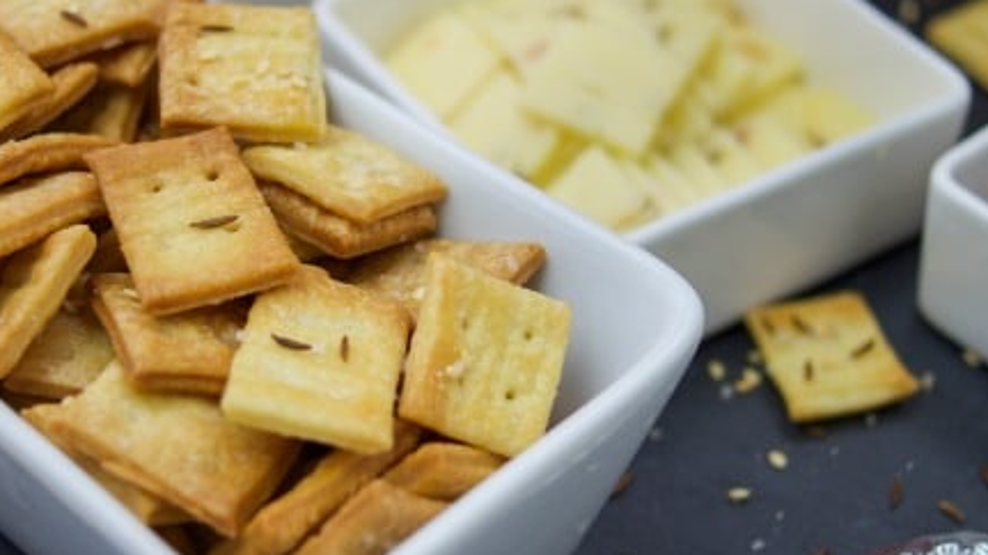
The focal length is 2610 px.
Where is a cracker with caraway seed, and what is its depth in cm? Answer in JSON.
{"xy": [173, 448], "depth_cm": 41.1}
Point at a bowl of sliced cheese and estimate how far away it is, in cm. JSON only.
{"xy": [665, 79], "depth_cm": 54.8}
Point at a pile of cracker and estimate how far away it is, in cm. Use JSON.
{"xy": [131, 232], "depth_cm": 43.7}
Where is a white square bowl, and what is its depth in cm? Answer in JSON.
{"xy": [775, 1], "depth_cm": 59.7}
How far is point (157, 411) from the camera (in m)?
0.42
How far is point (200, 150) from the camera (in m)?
0.45
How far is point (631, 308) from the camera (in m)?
0.44
